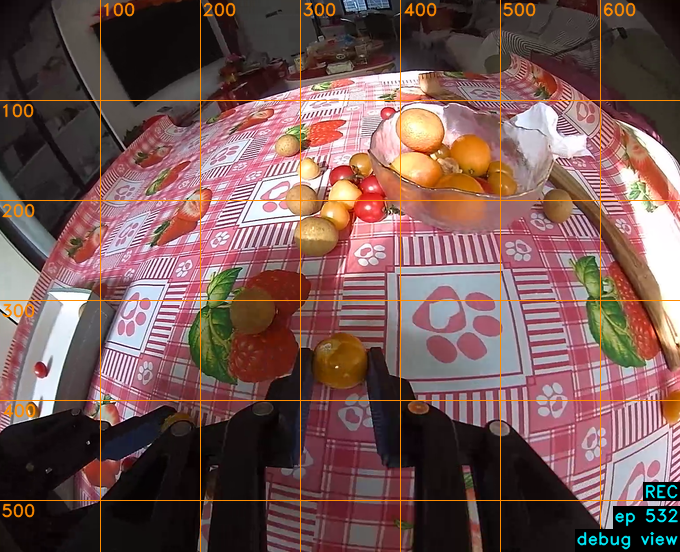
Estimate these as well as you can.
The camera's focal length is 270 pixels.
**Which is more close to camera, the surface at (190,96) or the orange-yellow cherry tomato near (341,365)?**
The orange-yellow cherry tomato near (341,365)

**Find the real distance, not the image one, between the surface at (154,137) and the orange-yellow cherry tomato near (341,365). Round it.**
Approx. 26 in

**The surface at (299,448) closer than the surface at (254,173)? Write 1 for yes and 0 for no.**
1

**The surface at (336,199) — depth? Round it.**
Approx. 7 in

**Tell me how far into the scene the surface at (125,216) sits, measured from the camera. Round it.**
Approx. 13 in

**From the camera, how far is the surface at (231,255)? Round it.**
Approx. 8 in

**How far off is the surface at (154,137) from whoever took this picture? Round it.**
Approx. 18 in

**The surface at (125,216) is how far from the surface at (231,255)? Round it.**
Approx. 12 in

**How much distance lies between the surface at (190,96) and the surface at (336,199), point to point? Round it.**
Approx. 124 in

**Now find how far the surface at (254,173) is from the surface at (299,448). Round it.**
Approx. 11 in

